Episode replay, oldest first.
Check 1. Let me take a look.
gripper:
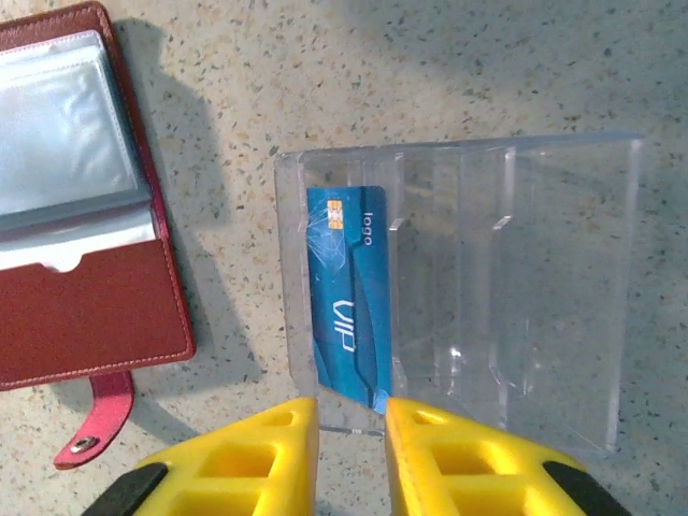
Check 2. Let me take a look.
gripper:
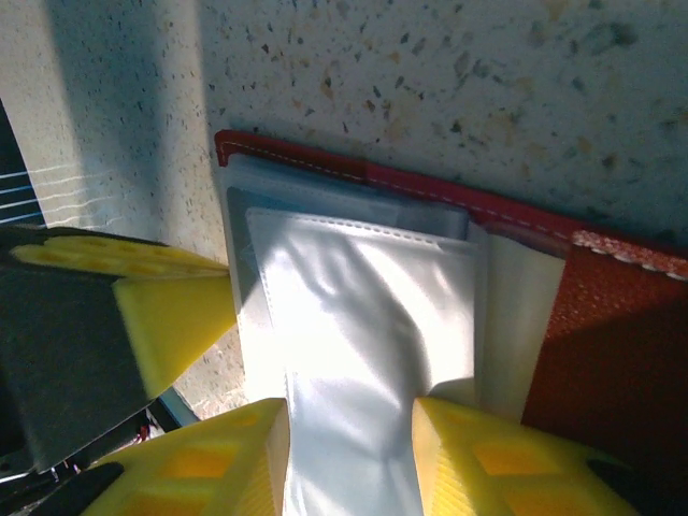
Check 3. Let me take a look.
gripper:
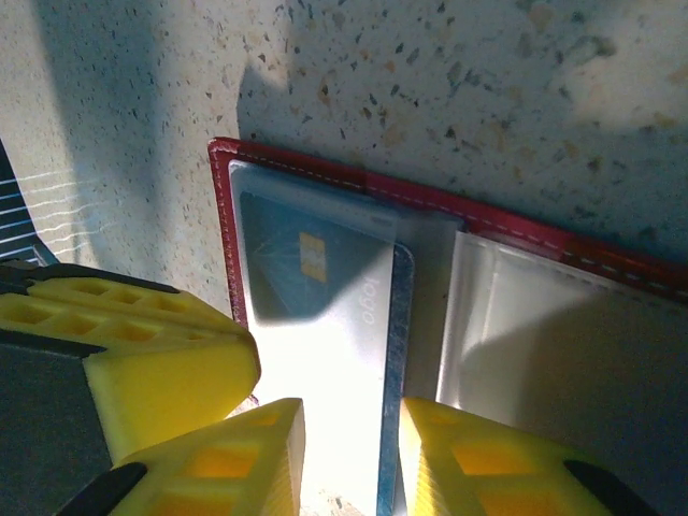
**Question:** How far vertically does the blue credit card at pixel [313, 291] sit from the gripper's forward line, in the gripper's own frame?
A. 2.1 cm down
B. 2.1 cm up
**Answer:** B

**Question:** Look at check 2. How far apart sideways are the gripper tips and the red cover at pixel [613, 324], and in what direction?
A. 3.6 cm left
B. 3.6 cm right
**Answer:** B

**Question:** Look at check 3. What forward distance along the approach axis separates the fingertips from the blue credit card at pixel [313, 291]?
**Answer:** 2.0 cm

